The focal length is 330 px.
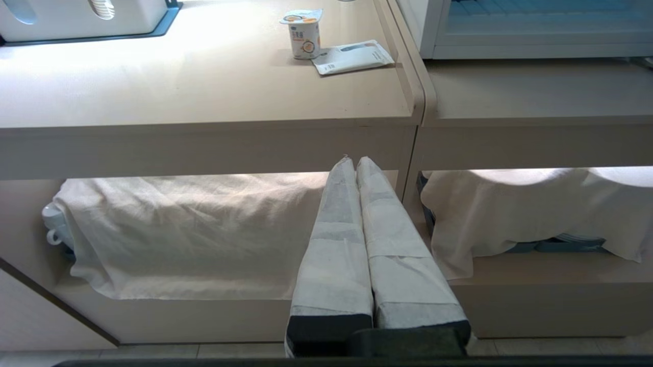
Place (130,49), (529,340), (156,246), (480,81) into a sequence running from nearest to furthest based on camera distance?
1. (480,81)
2. (130,49)
3. (156,246)
4. (529,340)

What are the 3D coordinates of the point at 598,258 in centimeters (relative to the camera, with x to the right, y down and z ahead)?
(68.0, 18.2, 83.0)

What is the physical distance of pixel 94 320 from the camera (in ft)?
3.035

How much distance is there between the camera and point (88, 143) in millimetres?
459

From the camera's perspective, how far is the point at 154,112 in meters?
0.454

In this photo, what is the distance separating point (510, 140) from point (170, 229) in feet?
2.344

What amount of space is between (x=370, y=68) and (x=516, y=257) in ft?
2.064

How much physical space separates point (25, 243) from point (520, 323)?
1.288 m

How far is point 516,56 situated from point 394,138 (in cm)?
23.9

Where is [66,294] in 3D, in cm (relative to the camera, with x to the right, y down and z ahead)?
(-65.2, 27.0, 82.7)

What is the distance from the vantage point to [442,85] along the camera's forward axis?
1.592 ft

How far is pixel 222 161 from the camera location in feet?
1.599

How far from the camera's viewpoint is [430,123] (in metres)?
0.436

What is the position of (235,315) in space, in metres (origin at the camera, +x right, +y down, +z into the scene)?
(-0.245, 0.346, 0.891)

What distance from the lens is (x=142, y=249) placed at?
0.803 meters

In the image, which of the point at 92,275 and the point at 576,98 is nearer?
the point at 576,98

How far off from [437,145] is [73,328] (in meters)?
1.076

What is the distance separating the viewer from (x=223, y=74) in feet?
1.718

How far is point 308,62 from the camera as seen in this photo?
21.37 inches

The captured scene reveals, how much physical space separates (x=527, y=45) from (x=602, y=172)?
0.390 m

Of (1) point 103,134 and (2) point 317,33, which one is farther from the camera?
(2) point 317,33

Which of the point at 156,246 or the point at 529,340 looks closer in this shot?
the point at 156,246

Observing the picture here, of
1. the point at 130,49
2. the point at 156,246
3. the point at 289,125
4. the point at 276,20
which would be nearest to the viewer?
the point at 289,125
